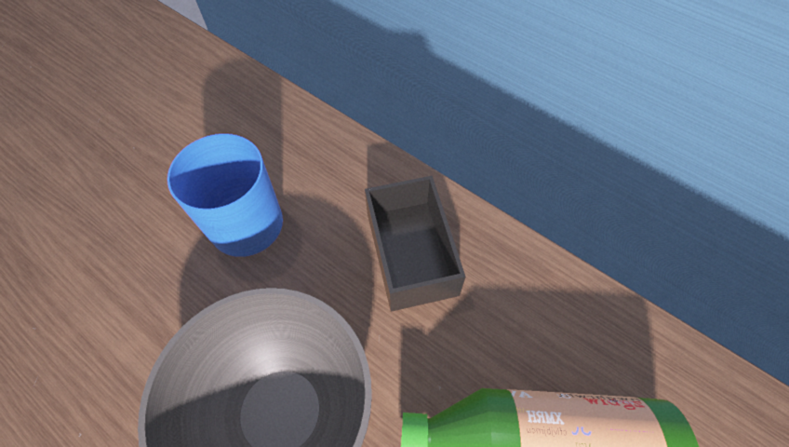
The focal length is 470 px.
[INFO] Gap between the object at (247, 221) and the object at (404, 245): 0.062 m
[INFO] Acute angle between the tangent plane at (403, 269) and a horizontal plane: 0°
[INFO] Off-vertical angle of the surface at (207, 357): 29°
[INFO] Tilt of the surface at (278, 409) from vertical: 90°
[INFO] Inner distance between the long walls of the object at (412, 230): 0.043 m
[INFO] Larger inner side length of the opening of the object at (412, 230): 0.073 m
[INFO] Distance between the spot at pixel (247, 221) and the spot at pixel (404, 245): 0.108 m
